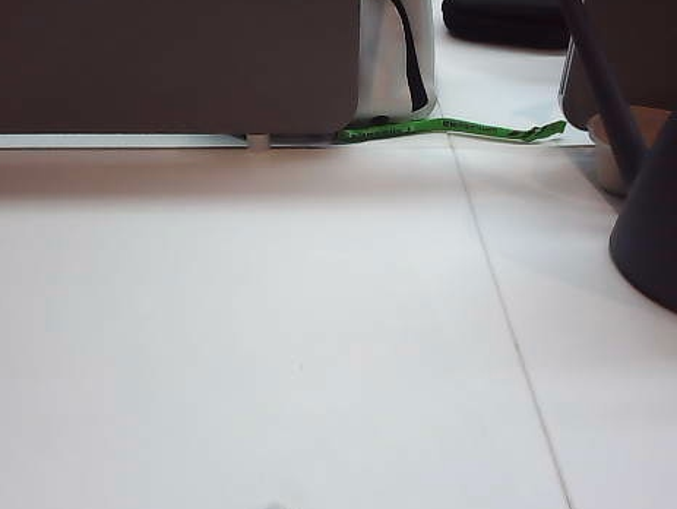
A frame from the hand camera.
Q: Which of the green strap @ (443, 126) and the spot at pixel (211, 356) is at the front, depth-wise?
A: The spot at pixel (211, 356)
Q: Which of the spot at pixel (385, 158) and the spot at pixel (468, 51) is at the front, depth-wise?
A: The spot at pixel (385, 158)
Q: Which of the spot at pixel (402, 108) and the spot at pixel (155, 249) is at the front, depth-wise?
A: The spot at pixel (155, 249)
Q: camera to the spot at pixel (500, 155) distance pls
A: ~679 mm
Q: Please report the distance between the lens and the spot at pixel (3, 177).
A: ~639 mm
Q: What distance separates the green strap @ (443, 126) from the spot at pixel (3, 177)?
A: ~448 mm
